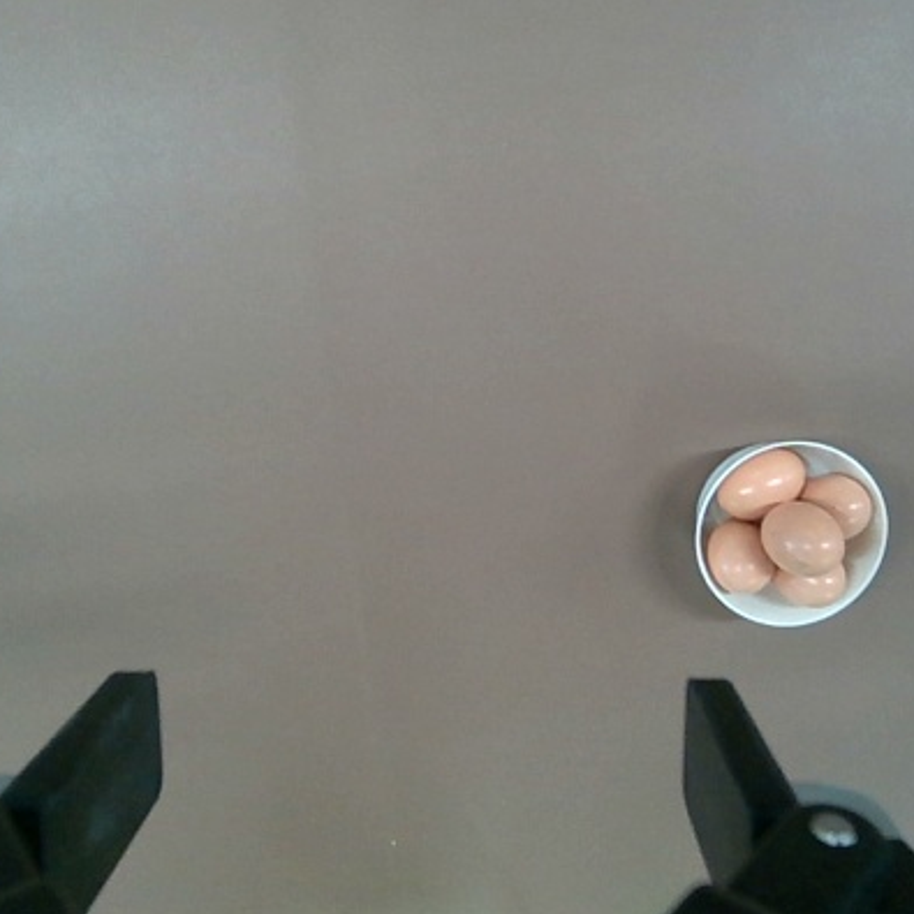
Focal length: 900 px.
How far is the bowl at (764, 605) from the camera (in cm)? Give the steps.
Real size ≈ 11.9 cm
Edge pixels: (695, 533), (887, 533)
Size in the image = 887 - 695 = 192 px
Distance = focal length × real size / size in the image = 900 × 11.9 / 192 = 55.8 cm
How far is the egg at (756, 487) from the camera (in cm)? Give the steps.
Real size ≈ 5.6 cm
Edge pixels: (723, 507), (801, 462)
Size in the image = √((801 - 723)² + (507 - 462)²) = 90 px
Distance = focal length × real size / size in the image = 900 × 5.6 / 90 = 56.0 cm
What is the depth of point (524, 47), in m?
0.543
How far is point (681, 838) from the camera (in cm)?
62.7
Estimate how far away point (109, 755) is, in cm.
12.9
